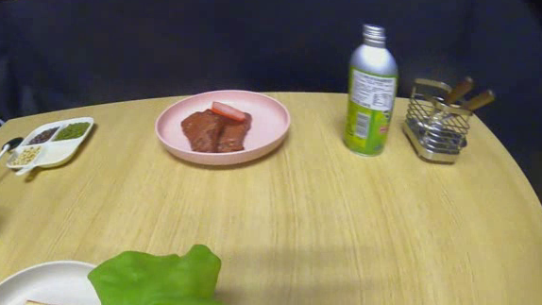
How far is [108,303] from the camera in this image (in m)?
0.121

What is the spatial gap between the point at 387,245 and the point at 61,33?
87.5cm

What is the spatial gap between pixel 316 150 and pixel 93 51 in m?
0.629

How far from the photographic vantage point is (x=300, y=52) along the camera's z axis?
637 millimetres

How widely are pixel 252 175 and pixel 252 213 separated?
71 millimetres

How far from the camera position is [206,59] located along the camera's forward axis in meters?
0.665

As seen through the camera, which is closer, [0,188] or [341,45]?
[0,188]

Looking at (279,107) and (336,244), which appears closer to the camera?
(336,244)

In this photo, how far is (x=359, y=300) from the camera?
24.7cm

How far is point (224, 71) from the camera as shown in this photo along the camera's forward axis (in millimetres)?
679

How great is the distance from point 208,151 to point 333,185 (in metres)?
0.166

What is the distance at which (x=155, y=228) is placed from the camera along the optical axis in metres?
0.312

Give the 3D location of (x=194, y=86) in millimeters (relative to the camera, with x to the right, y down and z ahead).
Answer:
(-171, -183, 711)

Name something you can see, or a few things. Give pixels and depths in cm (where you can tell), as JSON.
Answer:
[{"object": "leafy greens", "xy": [162, 291], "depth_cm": 13.5}, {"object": "pink plate", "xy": [266, 126], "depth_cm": 48.3}, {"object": "wooden table", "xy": [384, 258], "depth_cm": 28.6}, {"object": "wire basket", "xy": [439, 126]}, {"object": "green label", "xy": [371, 102], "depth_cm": 37.6}, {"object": "small divided dish", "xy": [51, 143], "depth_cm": 45.7}]

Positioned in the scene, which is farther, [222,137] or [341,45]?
[341,45]

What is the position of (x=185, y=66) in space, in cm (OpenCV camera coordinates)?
(-18.1, -23.3, 68.1)

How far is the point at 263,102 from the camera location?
1.727 feet

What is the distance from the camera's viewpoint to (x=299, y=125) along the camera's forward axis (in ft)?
1.628
